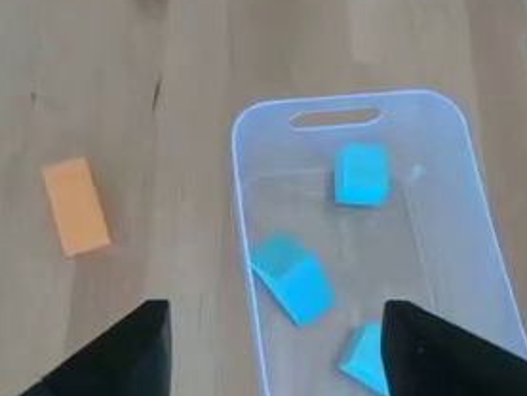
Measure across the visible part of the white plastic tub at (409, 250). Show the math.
Real span ≈ 15.4 cm
Endpoints: (248, 288), (498, 250)
Span in the image = √((498 − 248)² + (288 − 250)²) = 253 px
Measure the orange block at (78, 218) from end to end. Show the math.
Real span ≈ 6.4 cm
Endpoints: (63, 163), (88, 251)
Span in the image = √((88 − 63)² + (251 − 163)²) = 91 px
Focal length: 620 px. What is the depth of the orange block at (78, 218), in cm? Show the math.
Distance = focal length × real span / span in the image = 620 × 6.4 / 91 = 43.6 cm
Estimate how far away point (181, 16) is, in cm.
47.9
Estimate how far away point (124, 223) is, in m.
0.42
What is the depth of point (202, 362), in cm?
38.7
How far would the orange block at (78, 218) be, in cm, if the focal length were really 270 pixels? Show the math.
Distance = focal length × real span / span in the image = 270 × 6.4 / 91 = 19.0 cm
